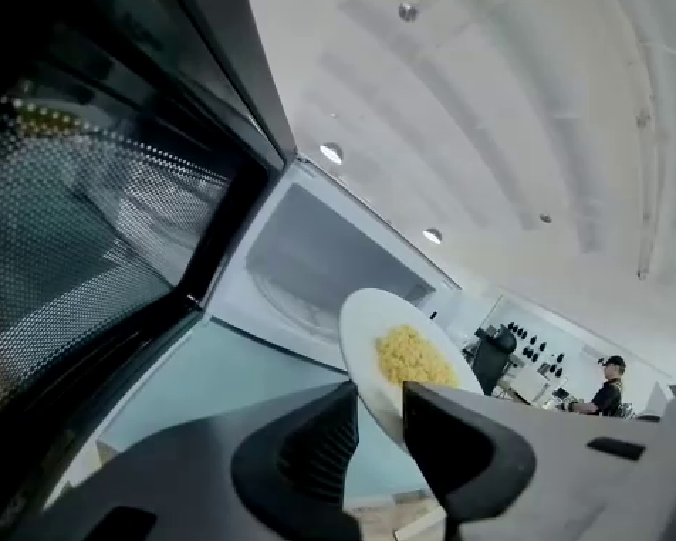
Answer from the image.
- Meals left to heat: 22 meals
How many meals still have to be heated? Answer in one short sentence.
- There are 22 meals left to heat.
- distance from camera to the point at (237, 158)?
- Somewhere near 5.8 inches.
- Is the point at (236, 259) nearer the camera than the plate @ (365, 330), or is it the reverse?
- The plate @ (365, 330) is nearer the lens.
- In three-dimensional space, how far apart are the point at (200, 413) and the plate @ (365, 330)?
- I'd say 7.4 inches.
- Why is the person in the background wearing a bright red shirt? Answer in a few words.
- The shirt is dark, not red
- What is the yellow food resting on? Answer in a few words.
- On a white plate
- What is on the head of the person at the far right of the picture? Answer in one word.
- Cap
